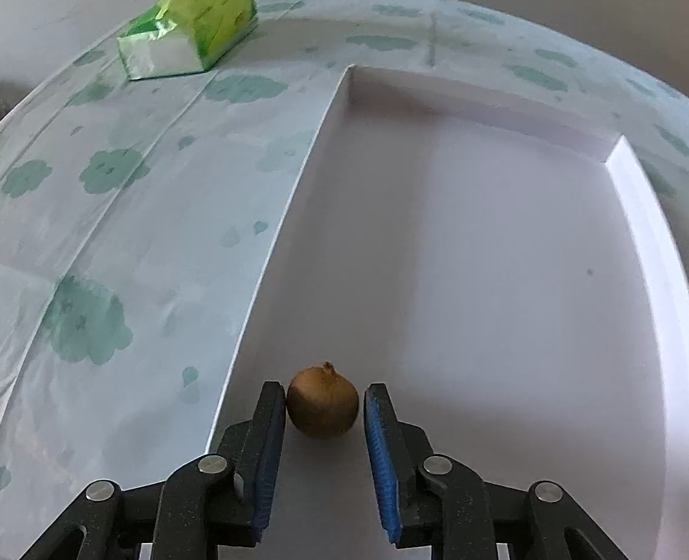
If I drew a straight line from the green tissue pack located at column 193, row 34 to the brown kiwi located at column 323, row 402, how long would it be?
0.32 m

distance camera the brown kiwi located at column 323, row 402
0.11 m

Find the distance between the green tissue pack located at column 193, row 34 and the camera.
0.25 m

ok so the spot at pixel column 148, row 235 and the spot at pixel column 386, row 470, which one is further away from the camera in this shot
the spot at pixel column 148, row 235

From this vantage point, how far off is the spot at pixel column 533, row 213?
0.19 m

depth of the spot at pixel column 130, row 241
0.18 m

Tell me the distance from the camera to the spot at pixel column 476, row 10.
0.42 m

